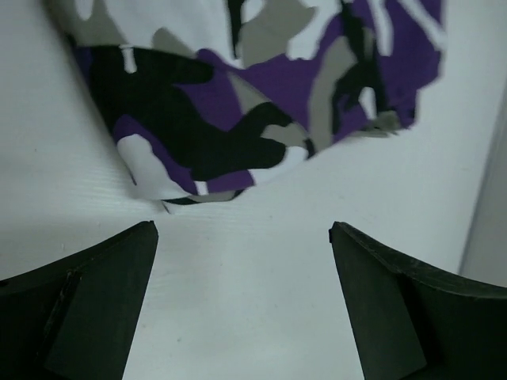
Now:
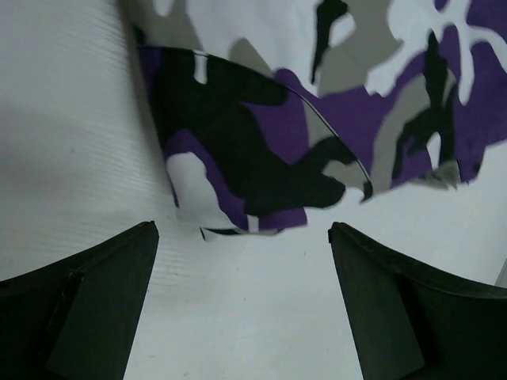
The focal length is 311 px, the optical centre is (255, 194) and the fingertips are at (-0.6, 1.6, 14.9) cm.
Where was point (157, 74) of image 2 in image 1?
[91, 70]
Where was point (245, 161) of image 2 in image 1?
[185, 134]
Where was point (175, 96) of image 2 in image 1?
[111, 87]
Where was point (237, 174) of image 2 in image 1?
[180, 147]
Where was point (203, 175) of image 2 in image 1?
[150, 152]
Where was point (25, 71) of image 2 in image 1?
out of view
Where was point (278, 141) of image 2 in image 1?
[212, 113]
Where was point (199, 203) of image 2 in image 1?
[151, 178]
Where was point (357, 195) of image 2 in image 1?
[301, 153]
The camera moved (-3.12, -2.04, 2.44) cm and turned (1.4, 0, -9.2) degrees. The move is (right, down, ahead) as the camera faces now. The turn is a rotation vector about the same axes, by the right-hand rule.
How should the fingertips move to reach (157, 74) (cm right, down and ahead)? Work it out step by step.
Match in image 1: (91, 70)
Lens distortion: small
With the camera's turn undone = (91, 70) rotated by (-1.4, 0, 9.2) degrees = (114, 54)
Disparity in x = 114 - 157 = -43 px
Pixels from centre = 114 - 255 = -141 px
Depth = (focal length * move right - pixels from centre * move ahead) / disparity = (311 * (-3.12) - (-141) * 2.44) / (-43) = (-970.32 - (-344.04)) / (-43) = -626.28 / (-43) = 14.6 cm
Right of the camera = (x - centre x) * depth / focal length = (157 - 255) * 14.6 / 311 = -4.6 cm
Down from the camera = (y - centre y) * depth / focal length = (74 - 194) * 14.6 / 311 = -5.6 cm
From the fingertips = (right, down, depth) - fingertips = (-4.6, -5.6, 14.6) - (-0.6, 1.6, 14.9) = (-4.0, -7.2, -0.3) cm
Between the fingers? no
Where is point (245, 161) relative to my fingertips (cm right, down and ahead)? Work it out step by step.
Match in image 1: (185, 134)
Lens distortion: small
With the camera's turn undone = (185, 134) rotated by (-1.4, 0, 9.2) degrees = (195, 131)
Disparity in x = 195 - 245 = -50 px
Pixels from centre = 195 - 255 = -60 px
Depth = (focal length * move right - pixels from centre * move ahead) / disparity = (311 * (-3.12) - (-60) * 2.44) / (-50) = (-970.32 - (-146.4)) / (-50) = -823.92 / (-50) = 16.5 cm
Right of the camera = (x - centre x) * depth / focal length = (245 - 255) * 16.5 / 311 = -0.5 cm
Down from the camera = (y - centre y) * depth / focal length = (161 - 194) * 16.5 / 311 = -1.8 cm
From the fingertips = (right, down, depth) - fingertips = (-0.5, -1.8, 16.5) - (-0.6, 1.6, 14.9) = (0.1, -3.4, 1.6) cm
Between the fingers? no
